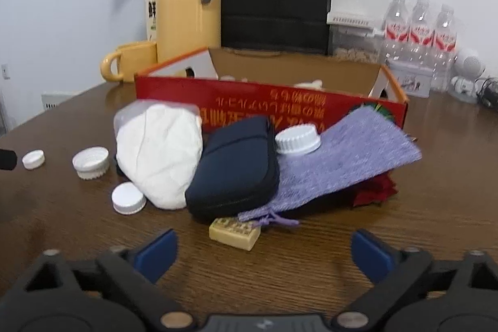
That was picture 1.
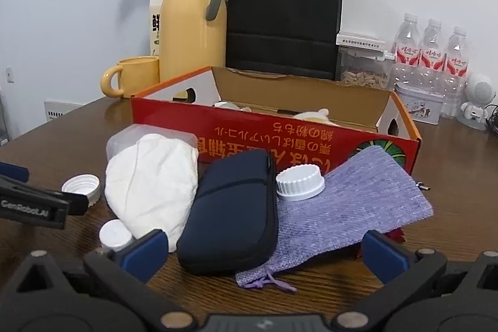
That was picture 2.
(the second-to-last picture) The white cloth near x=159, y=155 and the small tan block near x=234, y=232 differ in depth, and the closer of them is the small tan block.
